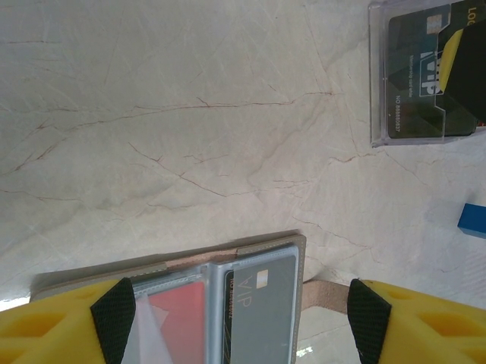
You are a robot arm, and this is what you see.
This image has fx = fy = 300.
If objects in the photo were listed from top to bottom, which of the small blue block at pixel 472,220 or the red card at pixel 176,322 would come earlier?

The small blue block

If this image were rotated 180 degrees, on which side of the grey card at pixel 262,311 would the small blue block at pixel 472,220 be, left or right?

Left

Of the two sideways gaps around the small blue block at pixel 472,220, is the gap to the left border the smaller one?

No

If I crop a thin strip at a time from the left side, which of the red card at pixel 176,322 or the grey card at pixel 262,311 stays in the picture longer?

The grey card

